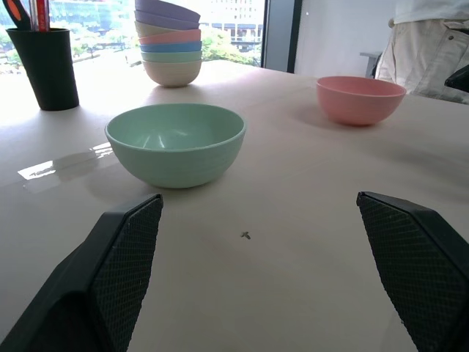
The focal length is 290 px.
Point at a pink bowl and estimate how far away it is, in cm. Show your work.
Location: (360, 100)
Edge pixels: (318, 97), (398, 106)
Size in the image = √((398 - 318)² + (106 - 97)²) = 81 px
Actual size ≈ 11.4 cm
Depth = focal length × actual size / size in the image = 290 × 11.4 / 81 = 40.8 cm
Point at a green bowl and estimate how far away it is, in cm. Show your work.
Location: (174, 58)
Edge pixels: (142, 57), (201, 57)
Size in the image = 201 - 142 = 59 px
Actual size ≈ 12.1 cm
Depth = focal length × actual size / size in the image = 290 × 12.1 / 59 = 59.5 cm
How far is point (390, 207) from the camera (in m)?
0.084
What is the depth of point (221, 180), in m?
0.296
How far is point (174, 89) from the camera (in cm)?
62.5
